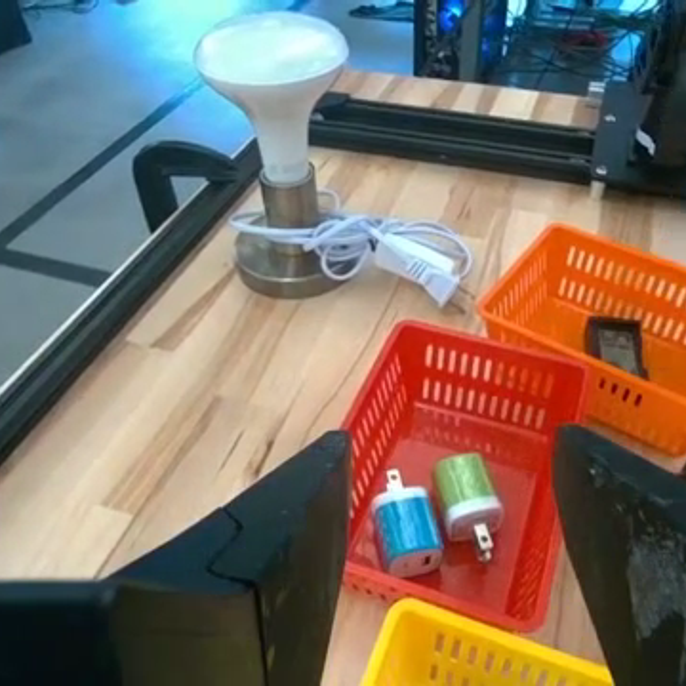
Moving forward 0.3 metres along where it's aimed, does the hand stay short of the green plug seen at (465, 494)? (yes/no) No
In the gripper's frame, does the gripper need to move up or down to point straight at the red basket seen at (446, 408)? Down
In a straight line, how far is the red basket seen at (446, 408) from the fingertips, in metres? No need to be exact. 0.27 metres
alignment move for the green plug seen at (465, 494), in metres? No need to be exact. Right by 0.02 metres, then down by 0.12 metres
